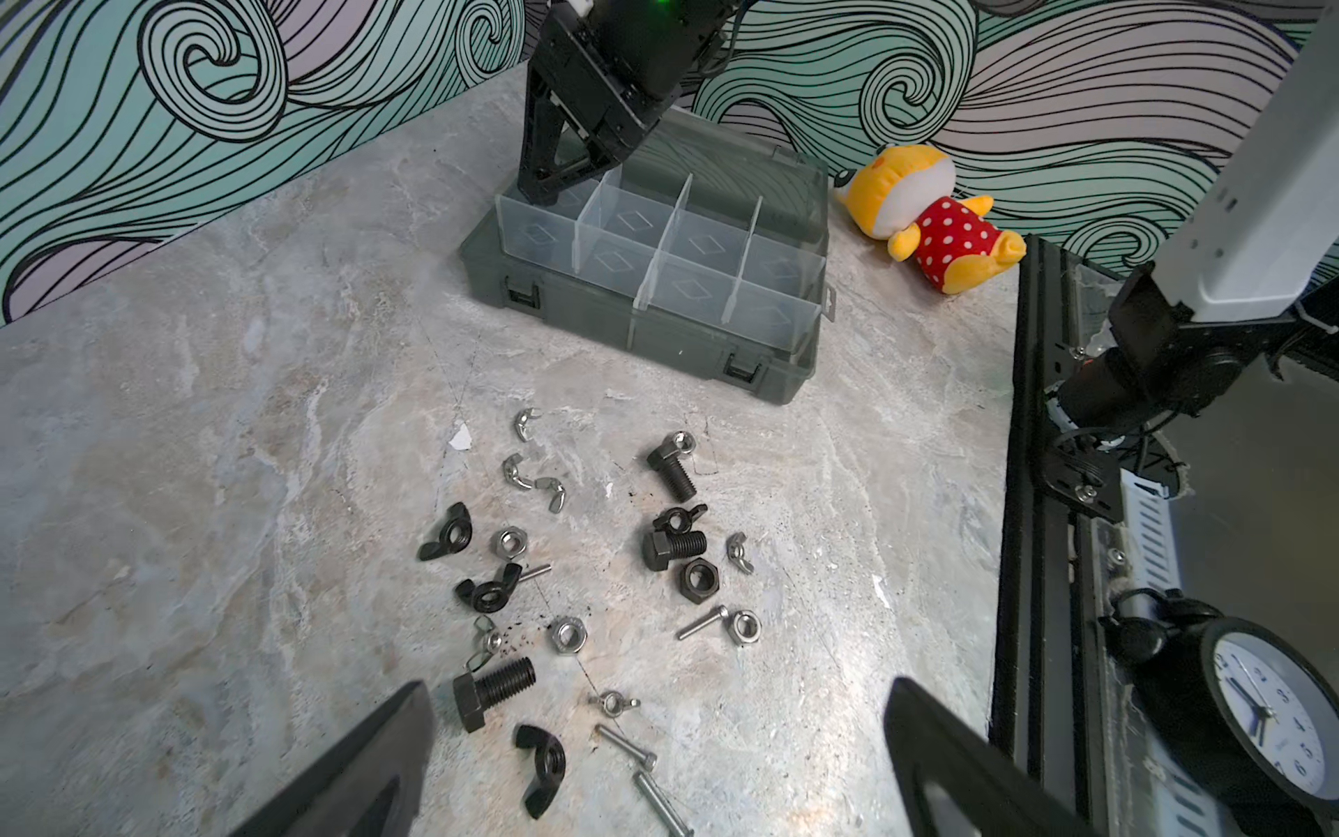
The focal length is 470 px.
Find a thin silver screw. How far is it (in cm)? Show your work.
Location: (718, 614)
Edges: (679, 639), (726, 608)
Size in pixels = sqrt((726 - 679)^2 + (639 - 608)^2) = 56 px
Physical size: about 3.5 cm
Depth = focal length * physical size / size in pixels = 470 * 3.5 / 56 = 29.4 cm
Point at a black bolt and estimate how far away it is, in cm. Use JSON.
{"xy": [481, 692], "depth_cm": 25.1}
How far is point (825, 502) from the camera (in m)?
0.36
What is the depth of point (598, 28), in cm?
24.6
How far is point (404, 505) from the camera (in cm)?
31.0
